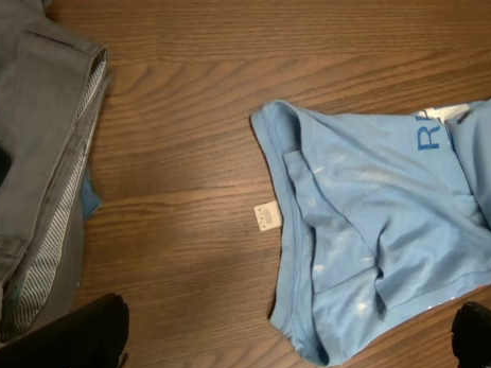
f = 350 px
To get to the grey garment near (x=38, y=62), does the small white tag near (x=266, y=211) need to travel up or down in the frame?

up

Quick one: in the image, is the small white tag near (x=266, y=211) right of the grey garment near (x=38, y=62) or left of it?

right

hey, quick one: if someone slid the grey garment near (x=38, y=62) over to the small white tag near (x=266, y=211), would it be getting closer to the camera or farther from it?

farther

